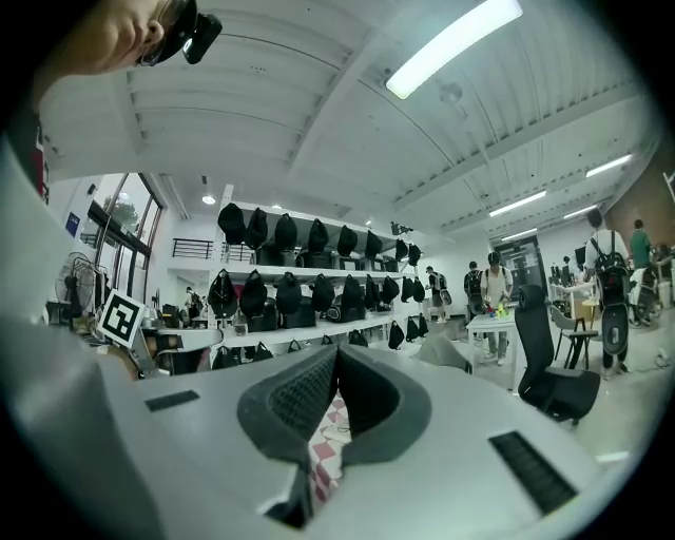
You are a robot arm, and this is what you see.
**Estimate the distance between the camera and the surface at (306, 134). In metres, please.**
1.23 metres.

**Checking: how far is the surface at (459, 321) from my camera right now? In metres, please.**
3.58 metres.

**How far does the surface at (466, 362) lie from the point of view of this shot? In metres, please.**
0.95 metres.

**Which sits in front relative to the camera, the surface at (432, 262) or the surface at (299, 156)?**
The surface at (299, 156).

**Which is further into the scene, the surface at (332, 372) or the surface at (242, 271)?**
The surface at (242, 271).

